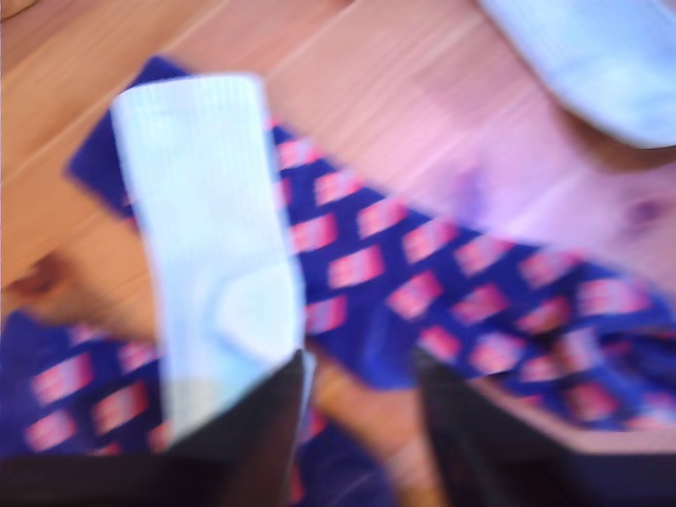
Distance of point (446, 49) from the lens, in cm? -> 25.0 centimetres
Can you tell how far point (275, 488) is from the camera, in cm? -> 9.7 centimetres
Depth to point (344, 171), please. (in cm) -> 23.4 centimetres
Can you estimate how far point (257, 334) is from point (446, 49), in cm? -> 17.4 centimetres
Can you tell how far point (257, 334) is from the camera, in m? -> 0.209 metres
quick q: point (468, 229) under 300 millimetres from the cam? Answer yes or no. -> yes
